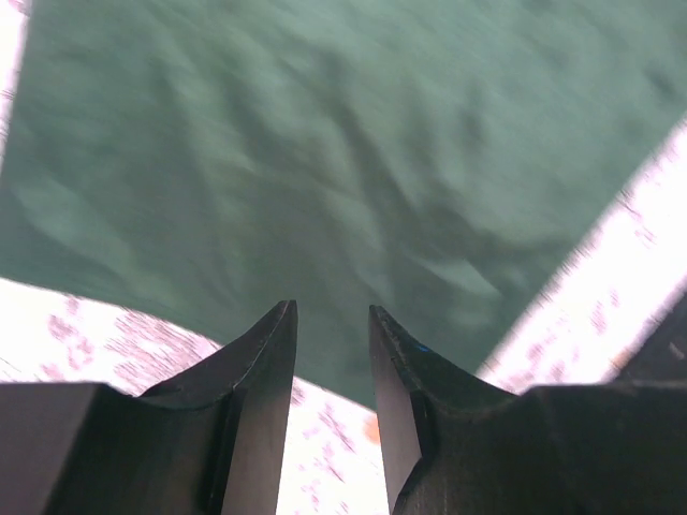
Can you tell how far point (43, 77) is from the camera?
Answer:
Roughly 159 millimetres.
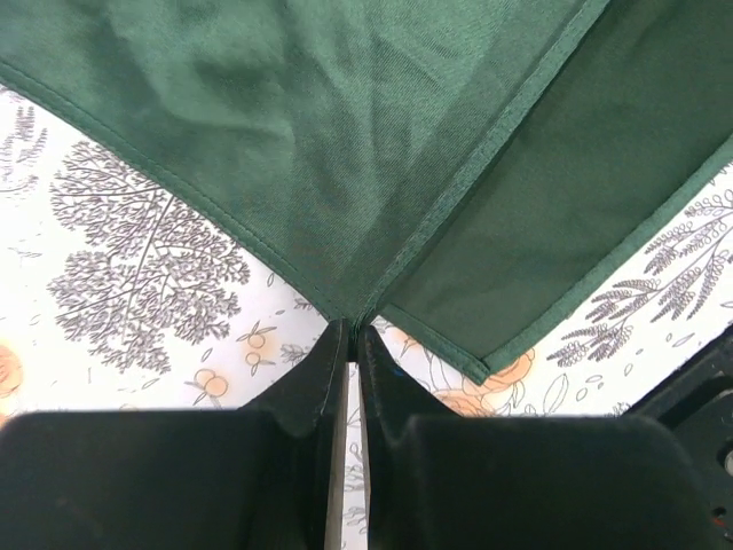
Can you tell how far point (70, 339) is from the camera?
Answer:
Roughly 189 millimetres.
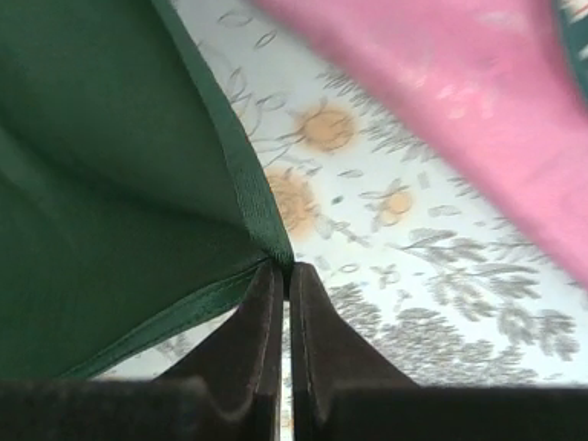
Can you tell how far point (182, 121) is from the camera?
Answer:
Roughly 193 millimetres.
